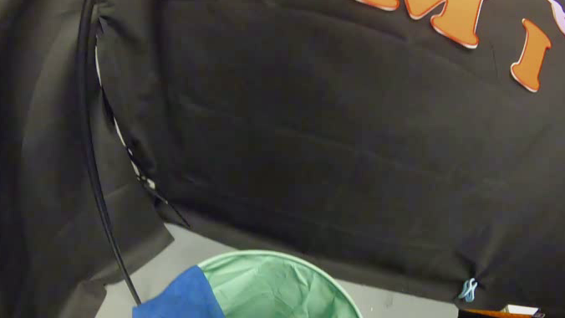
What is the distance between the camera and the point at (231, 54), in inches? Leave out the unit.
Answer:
24.8
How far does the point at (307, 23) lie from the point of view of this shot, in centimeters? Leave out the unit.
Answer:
55.7
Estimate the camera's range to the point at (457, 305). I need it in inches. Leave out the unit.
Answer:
35.9
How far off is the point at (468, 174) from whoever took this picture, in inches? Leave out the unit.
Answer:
26.4
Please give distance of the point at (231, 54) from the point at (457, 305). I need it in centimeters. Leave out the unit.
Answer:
148.7
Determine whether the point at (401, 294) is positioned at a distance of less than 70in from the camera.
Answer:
Yes
